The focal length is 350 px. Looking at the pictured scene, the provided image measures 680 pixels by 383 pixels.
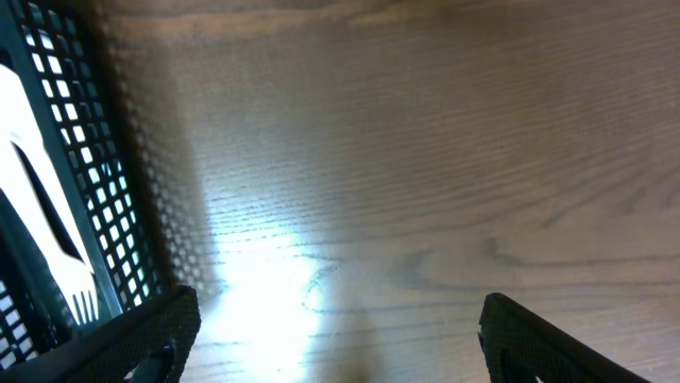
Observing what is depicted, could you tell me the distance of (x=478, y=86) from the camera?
25.8 centimetres

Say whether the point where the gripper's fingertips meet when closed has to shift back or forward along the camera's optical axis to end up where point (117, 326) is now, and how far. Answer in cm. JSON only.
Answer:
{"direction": "back", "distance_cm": 2.5}

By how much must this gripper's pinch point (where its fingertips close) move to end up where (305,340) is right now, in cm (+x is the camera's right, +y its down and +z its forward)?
(-2.8, 9.9, 21.1)

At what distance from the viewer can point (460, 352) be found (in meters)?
0.326

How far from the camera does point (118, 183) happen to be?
0.730 ft

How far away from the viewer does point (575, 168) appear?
11.17 inches

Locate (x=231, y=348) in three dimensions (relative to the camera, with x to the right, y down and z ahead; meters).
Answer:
(-0.093, 0.139, 0.301)

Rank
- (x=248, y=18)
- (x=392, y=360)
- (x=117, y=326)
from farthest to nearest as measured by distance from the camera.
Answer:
(x=392, y=360)
(x=248, y=18)
(x=117, y=326)

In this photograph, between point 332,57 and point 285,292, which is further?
point 285,292

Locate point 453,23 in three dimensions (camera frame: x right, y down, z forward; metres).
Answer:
(0.083, -0.118, 0.243)

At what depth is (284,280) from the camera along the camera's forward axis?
28.8cm

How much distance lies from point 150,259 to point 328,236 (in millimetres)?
133

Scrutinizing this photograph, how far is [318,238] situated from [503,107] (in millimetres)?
177

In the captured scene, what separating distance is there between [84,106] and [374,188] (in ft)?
0.647

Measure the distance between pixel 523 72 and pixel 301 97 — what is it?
16.8 centimetres

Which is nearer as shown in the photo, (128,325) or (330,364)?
(128,325)

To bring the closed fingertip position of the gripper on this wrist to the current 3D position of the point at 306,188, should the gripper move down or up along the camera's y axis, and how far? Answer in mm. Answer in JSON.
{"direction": "up", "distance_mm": 36}

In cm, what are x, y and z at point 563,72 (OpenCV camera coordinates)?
(17.3, -8.9, 26.1)

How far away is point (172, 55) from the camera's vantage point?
0.233m

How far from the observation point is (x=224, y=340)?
29.8 cm

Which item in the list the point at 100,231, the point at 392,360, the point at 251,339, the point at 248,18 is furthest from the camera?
the point at 392,360

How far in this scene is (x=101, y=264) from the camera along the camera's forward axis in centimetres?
17.9

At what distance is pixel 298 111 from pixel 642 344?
408mm

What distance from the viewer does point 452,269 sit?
0.983 feet

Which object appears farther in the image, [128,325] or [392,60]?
[392,60]

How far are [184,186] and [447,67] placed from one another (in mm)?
214

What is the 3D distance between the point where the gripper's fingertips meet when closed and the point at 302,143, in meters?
0.179
